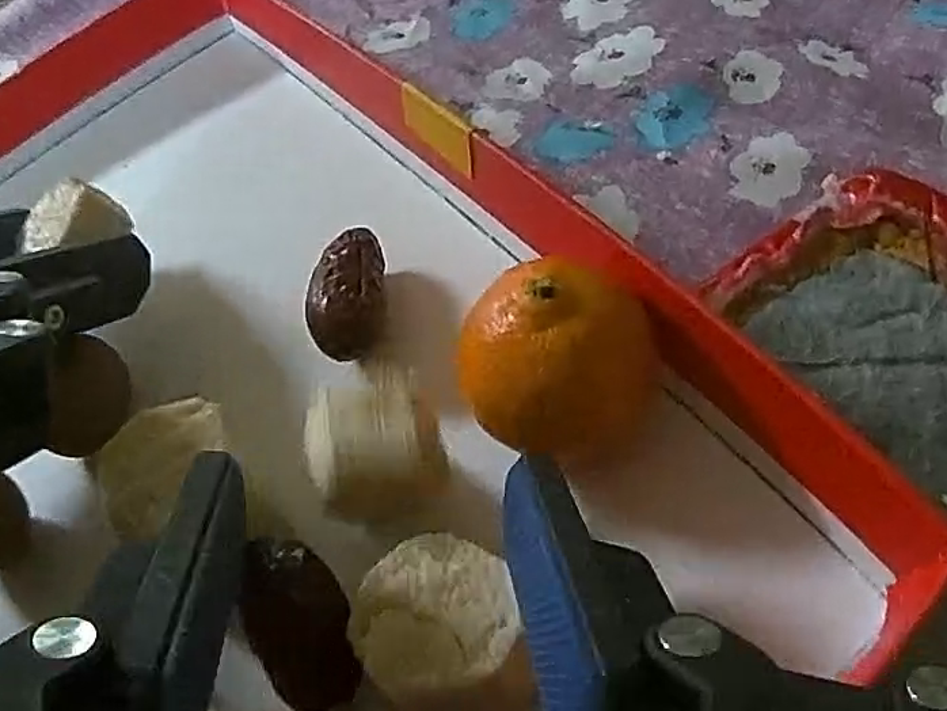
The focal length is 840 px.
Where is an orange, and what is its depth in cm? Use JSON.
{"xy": [559, 365], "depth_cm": 12.4}
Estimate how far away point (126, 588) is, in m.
0.086
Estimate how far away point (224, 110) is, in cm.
23.8
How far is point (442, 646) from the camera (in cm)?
11.1
